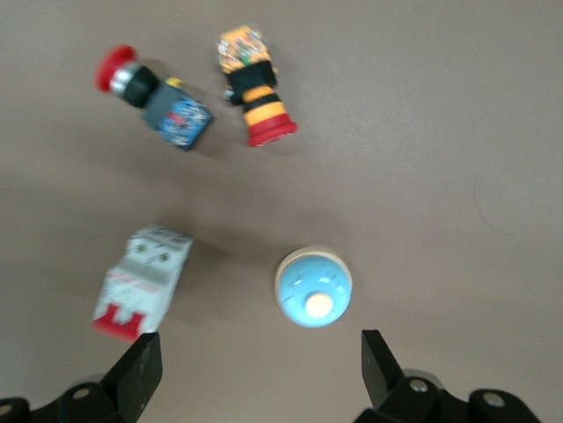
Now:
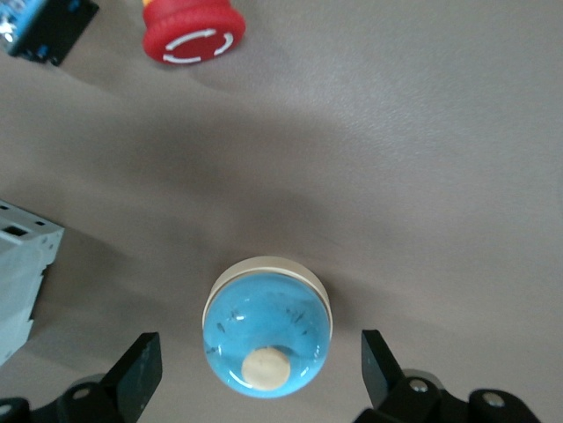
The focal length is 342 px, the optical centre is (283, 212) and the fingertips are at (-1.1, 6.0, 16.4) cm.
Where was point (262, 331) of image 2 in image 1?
[315, 285]
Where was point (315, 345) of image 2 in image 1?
[343, 292]
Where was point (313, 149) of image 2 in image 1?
[334, 184]
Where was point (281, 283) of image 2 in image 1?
[322, 259]
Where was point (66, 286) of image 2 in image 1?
[193, 272]
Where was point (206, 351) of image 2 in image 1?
[281, 301]
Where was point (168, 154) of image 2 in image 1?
[253, 192]
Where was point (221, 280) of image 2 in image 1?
[287, 261]
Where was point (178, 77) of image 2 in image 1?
[258, 150]
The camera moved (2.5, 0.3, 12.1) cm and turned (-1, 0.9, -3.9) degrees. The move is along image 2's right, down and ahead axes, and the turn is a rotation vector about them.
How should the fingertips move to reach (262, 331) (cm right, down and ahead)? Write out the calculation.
Same point in image 1: (315, 285)
Lens distortion: small
Corrected for the turn = (315, 285) rotated by (1, -0.9, 3.9) degrees = (305, 281)
Shift in y = 281 − 331 = -50 px
Pixels from centre = 281 − 212 = 69 px
Depth = (focal length × move down − pixels from centre × move ahead) / shift = (342 × 0.3 − 69 × 12.1) / (-50) = (102.6 − 834.9) / (-50) = -732.3 / (-50) = 14.6 cm
Right of the camera = (x − centre x) × depth / focal length = (262 − 283) × 14.6 / 342 = -0.9 cm
Down from the camera = (y − centre y) × depth / focal length = (331 − 212) × 14.6 / 342 = 5.1 cm
Offset = (right, down, depth) − fingertips = (-0.9, 5.1, 14.6) − (-1.1, 6.0, 16.4) = (0.2, -0.9, -1.8) cm
Between the fingers? maybe
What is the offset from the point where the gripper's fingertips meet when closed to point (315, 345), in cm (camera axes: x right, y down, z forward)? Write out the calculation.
Same point in image 1: (343, 292)
Lens distortion: small
Corrected for the turn = (343, 292) rotated by (1, -0.9, 3.9) degrees = (332, 289)
Shift in y = 289 − 345 = -56 px
Pixels from centre = 289 − 212 = 77 px
Depth = (focal length × move down − pixels from centre × move ahead) / shift = (342 × 0.3 − 77 × 12.1) / (-56) = (102.6 − 931.7) / (-56) = -829.1 / (-56) = 14.8 cm
Right of the camera = (x − centre x) × depth / focal length = (315 − 283) × 14.8 / 342 = 1.4 cm
Down from the camera = (y − centre y) × depth / focal length = (345 − 212) × 14.8 / 342 = 5.8 cm
Offset = (right, down, depth) − fingertips = (1.4, 5.8, 14.8) − (-1.1, 6.0, 16.4) = (2.5, -0.2, -1.6) cm
Between the fingers? maybe
